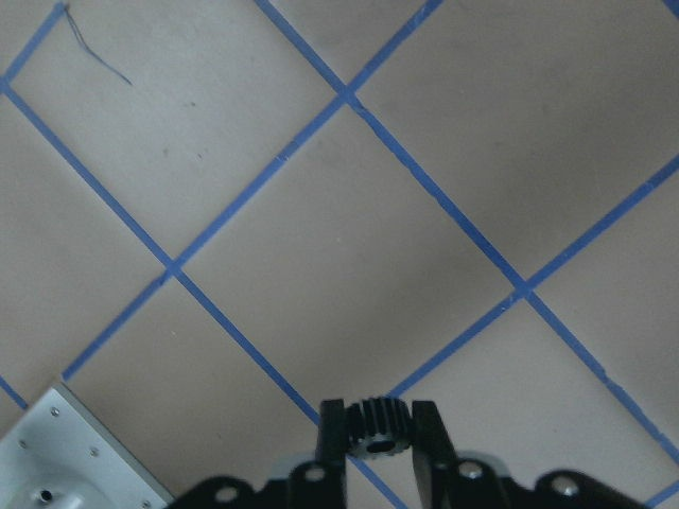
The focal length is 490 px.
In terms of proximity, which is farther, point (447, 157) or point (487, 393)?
point (487, 393)

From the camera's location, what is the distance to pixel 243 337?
0.498m

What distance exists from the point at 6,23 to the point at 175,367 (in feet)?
1.248

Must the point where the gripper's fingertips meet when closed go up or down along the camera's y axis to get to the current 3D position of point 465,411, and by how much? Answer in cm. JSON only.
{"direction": "down", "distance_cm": 9.7}

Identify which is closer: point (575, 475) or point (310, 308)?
point (575, 475)

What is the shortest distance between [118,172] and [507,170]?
1.224ft

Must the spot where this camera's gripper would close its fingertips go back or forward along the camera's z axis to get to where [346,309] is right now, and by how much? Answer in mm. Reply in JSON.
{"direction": "forward", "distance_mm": 318}

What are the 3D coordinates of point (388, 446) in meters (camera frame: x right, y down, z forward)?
(0.013, 0.059, 0.149)

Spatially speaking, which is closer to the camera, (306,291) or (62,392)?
(306,291)

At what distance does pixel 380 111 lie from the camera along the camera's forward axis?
441mm

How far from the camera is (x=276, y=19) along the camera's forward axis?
440mm

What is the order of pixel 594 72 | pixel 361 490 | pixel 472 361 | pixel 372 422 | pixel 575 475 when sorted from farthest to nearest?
pixel 361 490, pixel 472 361, pixel 594 72, pixel 372 422, pixel 575 475

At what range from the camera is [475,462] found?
11.5 cm

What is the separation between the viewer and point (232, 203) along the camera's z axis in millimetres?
475

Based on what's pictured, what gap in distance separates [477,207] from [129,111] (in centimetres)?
34.3

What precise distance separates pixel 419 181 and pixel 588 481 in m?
0.359

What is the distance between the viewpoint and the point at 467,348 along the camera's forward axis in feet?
1.533

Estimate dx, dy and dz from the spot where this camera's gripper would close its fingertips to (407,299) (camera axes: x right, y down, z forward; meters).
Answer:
(0.048, -0.014, 0.307)

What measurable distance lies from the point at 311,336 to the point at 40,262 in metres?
0.298

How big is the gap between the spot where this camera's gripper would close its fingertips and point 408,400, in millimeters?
340

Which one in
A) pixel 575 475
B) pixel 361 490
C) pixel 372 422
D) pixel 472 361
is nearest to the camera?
pixel 575 475

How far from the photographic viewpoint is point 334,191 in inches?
18.08

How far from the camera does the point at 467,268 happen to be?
45.4 cm

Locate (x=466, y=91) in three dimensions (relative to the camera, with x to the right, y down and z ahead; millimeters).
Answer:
(105, -140, 428)

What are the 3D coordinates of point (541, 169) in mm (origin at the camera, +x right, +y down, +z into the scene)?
(172, -72, 430)

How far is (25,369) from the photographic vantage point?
542 mm

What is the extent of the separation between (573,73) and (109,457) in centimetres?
59.6
